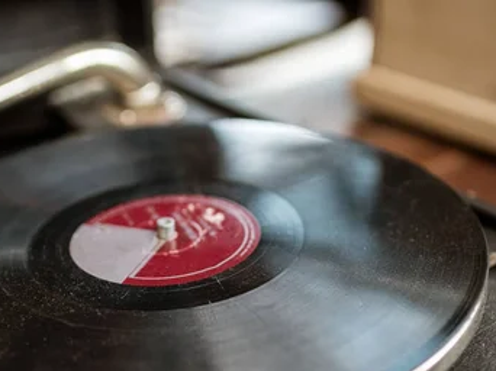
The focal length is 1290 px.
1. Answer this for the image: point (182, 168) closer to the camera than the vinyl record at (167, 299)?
Nope
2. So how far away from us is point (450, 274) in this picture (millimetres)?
494 millimetres.
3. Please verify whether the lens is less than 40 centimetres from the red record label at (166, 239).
Nope
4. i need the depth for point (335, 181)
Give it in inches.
The depth is 22.7 inches.
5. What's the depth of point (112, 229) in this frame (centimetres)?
Its depth is about 55.4 centimetres.
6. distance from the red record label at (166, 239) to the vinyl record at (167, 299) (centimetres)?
5.5 centimetres
